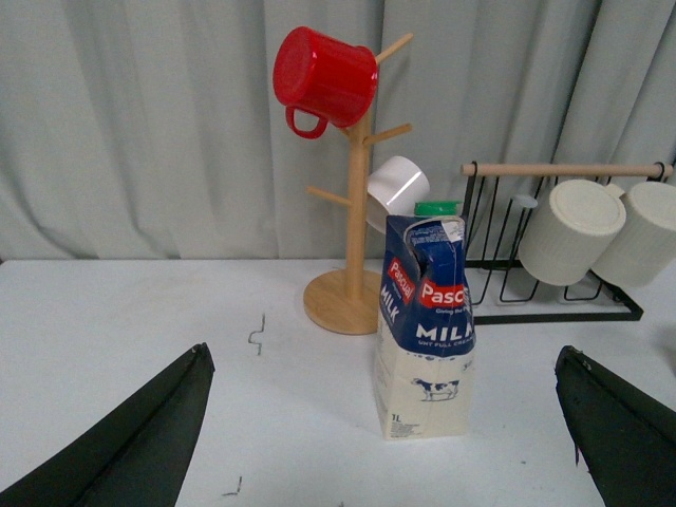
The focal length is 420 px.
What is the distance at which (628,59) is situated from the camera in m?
0.469

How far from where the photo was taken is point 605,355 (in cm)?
46.3

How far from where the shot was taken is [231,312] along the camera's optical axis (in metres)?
0.518

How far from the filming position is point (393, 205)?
1.511 feet

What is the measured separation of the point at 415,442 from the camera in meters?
0.368

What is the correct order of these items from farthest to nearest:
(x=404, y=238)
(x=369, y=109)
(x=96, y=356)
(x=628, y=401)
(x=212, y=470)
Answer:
(x=96, y=356) → (x=369, y=109) → (x=212, y=470) → (x=404, y=238) → (x=628, y=401)

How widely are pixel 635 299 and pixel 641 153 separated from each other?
0.189 m

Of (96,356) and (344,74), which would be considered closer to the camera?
(344,74)

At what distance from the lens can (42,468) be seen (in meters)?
0.063

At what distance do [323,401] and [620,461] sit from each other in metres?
0.345

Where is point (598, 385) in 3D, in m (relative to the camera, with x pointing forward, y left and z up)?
(0.085, -0.053, -0.025)

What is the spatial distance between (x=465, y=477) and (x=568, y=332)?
248mm

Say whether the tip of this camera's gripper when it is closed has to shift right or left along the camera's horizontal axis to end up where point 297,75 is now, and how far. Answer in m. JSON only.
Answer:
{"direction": "left", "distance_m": 0.042}

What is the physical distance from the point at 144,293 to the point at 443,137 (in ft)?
1.398

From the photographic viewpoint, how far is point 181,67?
451 millimetres

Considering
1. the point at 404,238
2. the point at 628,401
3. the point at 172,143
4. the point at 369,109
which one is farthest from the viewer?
the point at 172,143

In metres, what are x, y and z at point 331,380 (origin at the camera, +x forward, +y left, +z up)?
(0.426, 0.007, -0.122)

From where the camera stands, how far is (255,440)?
366mm

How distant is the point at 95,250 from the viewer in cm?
60.5

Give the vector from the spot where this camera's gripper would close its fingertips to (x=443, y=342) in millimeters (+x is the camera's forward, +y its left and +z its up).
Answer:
(192, -64, -36)

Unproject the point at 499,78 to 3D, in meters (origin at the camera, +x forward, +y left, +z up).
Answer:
(0.481, -0.185, 0.208)

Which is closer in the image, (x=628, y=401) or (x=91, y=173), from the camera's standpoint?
(x=628, y=401)

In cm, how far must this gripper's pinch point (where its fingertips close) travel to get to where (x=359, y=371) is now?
35.0

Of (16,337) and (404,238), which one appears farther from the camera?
(16,337)

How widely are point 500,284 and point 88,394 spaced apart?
501 mm

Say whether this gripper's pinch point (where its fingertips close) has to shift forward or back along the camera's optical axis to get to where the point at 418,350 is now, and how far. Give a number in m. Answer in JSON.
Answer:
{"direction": "forward", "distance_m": 0.201}

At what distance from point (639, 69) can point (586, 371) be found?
53.7cm
